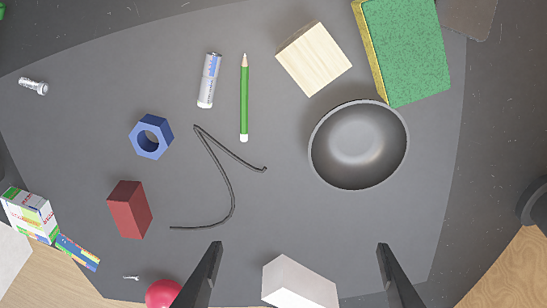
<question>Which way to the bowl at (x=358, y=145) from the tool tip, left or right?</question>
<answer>Right</answer>
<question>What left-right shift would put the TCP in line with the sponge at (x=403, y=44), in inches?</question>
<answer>Right 3.2 in</answer>
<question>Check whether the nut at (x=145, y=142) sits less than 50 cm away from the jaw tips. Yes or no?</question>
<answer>Yes</answer>
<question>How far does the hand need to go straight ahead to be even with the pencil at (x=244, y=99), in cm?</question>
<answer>17.0 cm</answer>
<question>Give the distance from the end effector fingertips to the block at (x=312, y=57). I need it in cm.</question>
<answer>14.7 cm</answer>
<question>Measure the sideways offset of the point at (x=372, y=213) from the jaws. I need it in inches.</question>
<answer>Right 3.4 in</answer>
